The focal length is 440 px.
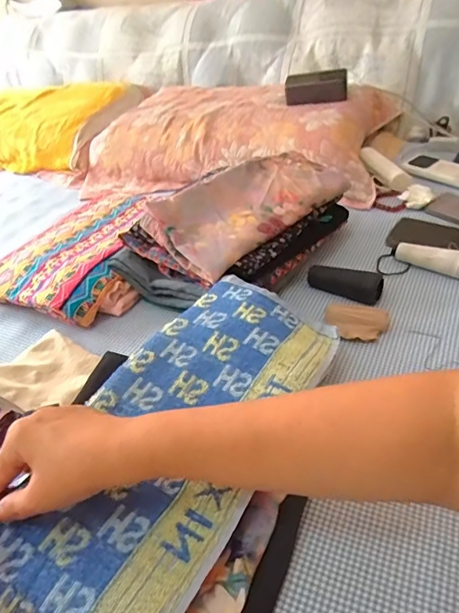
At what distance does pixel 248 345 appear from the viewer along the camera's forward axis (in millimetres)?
456

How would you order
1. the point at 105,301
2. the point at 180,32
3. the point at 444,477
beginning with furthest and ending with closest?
1. the point at 180,32
2. the point at 105,301
3. the point at 444,477

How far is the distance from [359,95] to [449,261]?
532mm

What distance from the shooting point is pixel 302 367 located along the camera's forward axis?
444 mm

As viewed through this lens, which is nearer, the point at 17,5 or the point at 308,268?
the point at 308,268

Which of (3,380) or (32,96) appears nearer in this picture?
(3,380)

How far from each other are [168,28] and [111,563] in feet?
4.487

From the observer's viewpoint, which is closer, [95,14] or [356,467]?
[356,467]

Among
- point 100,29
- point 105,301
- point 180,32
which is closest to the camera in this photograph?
point 105,301

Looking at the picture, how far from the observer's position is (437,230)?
0.721 m

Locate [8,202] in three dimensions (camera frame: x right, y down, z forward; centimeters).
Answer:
(-52.6, -24.5, 104.9)

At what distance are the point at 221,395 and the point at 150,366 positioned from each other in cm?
8.0

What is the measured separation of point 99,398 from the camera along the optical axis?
41.5 centimetres

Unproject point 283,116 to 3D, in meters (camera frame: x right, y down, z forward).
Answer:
(0.113, -0.392, 0.908)

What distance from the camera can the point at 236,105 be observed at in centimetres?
101.2

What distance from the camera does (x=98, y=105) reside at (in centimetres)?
116.9

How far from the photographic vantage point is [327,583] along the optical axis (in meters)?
0.360

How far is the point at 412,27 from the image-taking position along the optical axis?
3.204 feet

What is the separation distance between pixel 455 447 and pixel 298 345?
0.235 meters

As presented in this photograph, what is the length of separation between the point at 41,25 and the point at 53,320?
1.333 meters

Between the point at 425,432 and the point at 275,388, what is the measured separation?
7.18 inches

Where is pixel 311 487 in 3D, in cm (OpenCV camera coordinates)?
(5.5, 12.1, 28.7)

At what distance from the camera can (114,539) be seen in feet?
1.075
